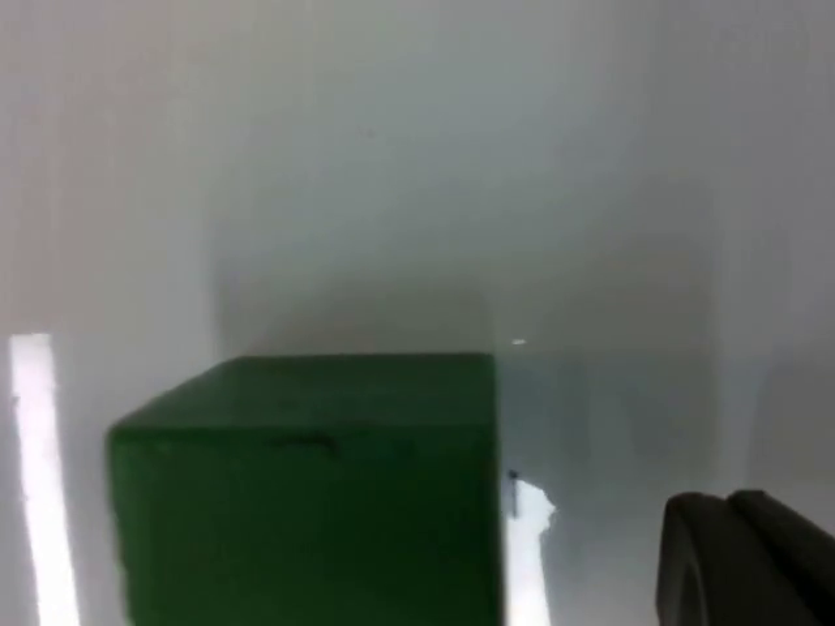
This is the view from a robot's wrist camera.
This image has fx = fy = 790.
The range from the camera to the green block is 10.0 cm.
